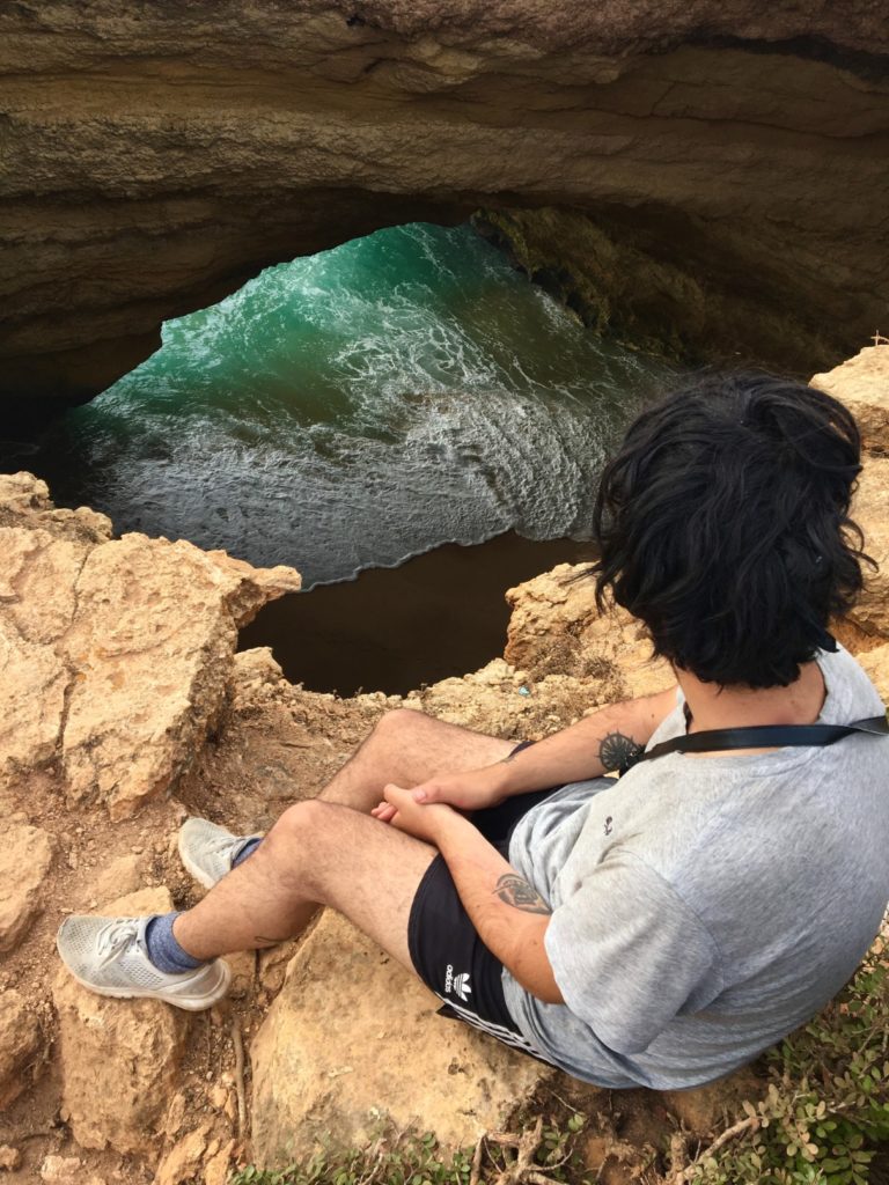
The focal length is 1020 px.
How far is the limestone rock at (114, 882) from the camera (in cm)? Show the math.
Edges: (90, 895), (145, 863)
True size ≈ 14.6 cm
Apparent size = √((145 − 90)² + (895 − 863)²) = 64 px
Depth = focal length × true size / apparent size = 1020 × 14.6 / 64 = 232.7 cm
